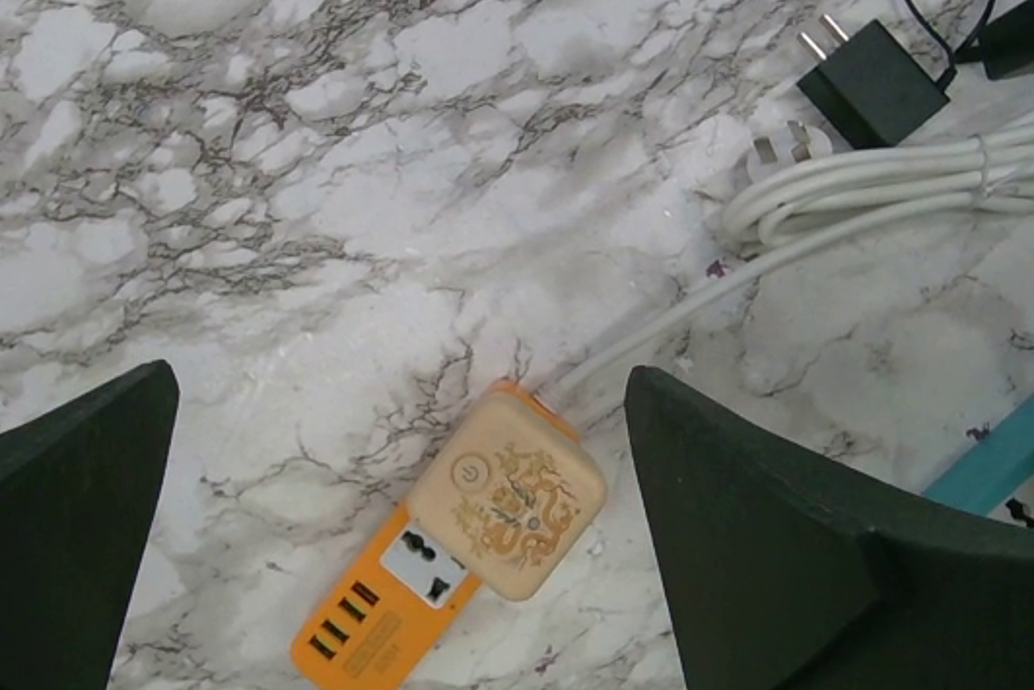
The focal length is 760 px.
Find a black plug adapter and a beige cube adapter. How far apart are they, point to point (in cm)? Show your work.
Black plug adapter: at (875, 94), depth ≈ 32.4 cm
Beige cube adapter: at (512, 488), depth ≈ 27.1 cm
Offset in the image plane ≈ 22.4 cm
Depth offset = 32.4 − 27.1 = 5.3 cm
Distance = √(offset in the image plane² + depth offset²) = √(22.4² + 5.3²) = 23.0 cm
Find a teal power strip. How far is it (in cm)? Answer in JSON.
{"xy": [1013, 453], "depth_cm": 31.7}
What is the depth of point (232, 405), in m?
0.377
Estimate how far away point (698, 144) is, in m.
0.357
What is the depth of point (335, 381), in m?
0.371
